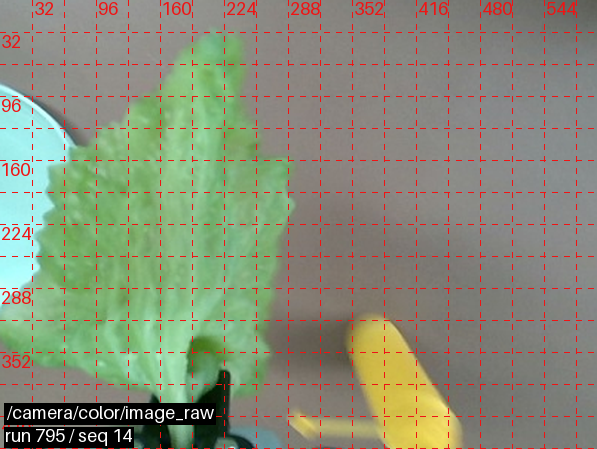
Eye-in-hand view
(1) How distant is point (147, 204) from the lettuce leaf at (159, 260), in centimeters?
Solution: 1.5
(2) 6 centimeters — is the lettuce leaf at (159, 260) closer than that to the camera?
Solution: Nope.
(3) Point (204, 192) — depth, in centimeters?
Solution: 14.4
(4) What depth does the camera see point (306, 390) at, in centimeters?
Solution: 53.2
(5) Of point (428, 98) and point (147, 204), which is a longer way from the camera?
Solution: point (428, 98)
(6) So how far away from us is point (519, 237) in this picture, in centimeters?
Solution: 51.9
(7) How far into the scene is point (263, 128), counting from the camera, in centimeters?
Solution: 48.0
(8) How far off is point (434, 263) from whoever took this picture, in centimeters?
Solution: 51.8
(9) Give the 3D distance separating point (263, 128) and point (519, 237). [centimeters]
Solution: 24.0
